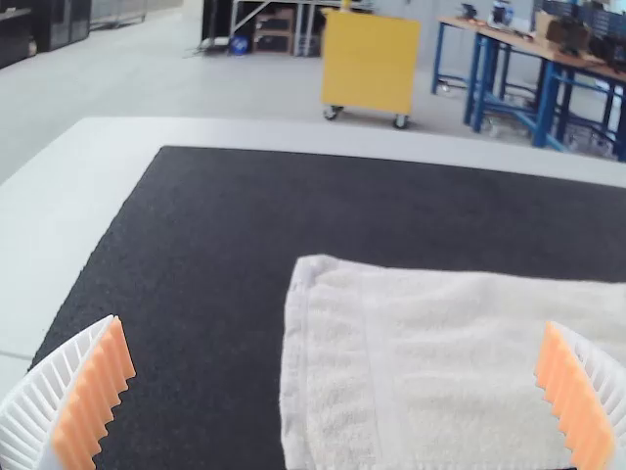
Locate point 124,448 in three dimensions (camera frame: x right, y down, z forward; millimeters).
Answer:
(-142, 136, 309)

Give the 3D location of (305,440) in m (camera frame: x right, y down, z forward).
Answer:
(-0.021, 0.131, 0.341)

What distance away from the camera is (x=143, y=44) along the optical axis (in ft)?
20.361

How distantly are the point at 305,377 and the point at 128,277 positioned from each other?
21.4cm

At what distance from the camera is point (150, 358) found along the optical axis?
1.296 ft

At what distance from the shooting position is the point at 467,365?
427mm

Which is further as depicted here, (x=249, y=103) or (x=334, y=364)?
(x=249, y=103)

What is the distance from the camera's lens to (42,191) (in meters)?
0.655

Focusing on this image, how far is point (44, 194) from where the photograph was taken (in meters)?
0.645

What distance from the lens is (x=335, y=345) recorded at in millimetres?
439

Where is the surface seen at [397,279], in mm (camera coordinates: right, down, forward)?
(61, 35, 545)

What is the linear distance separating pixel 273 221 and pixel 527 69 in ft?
19.626

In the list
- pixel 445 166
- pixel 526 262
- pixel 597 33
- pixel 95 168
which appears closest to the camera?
pixel 526 262

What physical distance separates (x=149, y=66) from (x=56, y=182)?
508.1 cm

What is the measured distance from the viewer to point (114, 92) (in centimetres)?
413.1

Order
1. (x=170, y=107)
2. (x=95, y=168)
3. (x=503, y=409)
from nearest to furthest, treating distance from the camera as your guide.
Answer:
(x=503, y=409), (x=95, y=168), (x=170, y=107)

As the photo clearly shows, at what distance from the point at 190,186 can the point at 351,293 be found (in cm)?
31.4

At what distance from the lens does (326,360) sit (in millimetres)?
420

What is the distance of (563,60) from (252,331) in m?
2.816

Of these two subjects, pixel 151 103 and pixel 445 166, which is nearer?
pixel 445 166

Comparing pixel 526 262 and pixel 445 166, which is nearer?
pixel 526 262

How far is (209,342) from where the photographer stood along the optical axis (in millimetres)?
424

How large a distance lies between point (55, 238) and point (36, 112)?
151.41 inches
